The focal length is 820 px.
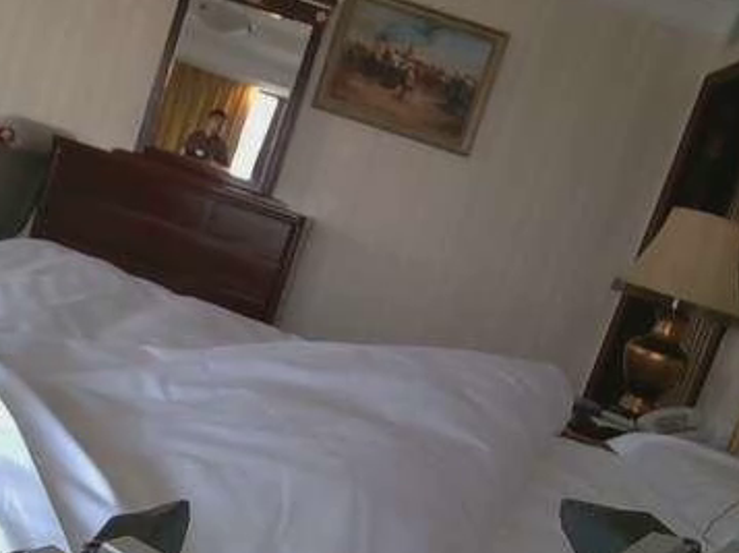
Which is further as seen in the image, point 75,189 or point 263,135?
point 263,135

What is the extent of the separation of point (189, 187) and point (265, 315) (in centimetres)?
64.1

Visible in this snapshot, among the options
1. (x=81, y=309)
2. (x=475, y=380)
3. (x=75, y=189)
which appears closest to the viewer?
(x=475, y=380)

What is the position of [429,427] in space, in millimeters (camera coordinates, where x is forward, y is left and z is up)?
(1030, -76, -193)

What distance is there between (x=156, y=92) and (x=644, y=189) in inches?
92.76

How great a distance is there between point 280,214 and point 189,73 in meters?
0.908

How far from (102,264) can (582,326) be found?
2.620 metres

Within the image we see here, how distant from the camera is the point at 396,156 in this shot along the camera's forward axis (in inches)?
155.07

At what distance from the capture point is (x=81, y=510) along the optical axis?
477 mm

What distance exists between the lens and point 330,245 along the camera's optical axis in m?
3.960

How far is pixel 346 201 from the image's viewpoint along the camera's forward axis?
3949mm

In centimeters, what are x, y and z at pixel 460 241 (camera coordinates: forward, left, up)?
(396.3, -43.5, 16.3)

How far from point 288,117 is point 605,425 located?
2.191m

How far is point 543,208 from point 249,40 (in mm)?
1594

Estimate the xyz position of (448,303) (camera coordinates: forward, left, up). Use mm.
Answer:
(3979, -379, -136)

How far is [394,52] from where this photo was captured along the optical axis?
3900 mm

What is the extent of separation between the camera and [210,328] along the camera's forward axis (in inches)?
69.63

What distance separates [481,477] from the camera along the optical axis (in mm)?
1017

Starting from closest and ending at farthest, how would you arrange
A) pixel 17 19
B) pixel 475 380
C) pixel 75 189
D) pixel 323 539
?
pixel 323 539, pixel 475 380, pixel 75 189, pixel 17 19

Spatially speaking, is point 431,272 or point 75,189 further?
point 431,272

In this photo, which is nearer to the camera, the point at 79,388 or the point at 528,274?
the point at 79,388

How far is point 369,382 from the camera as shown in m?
1.062

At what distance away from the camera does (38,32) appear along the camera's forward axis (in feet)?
12.718
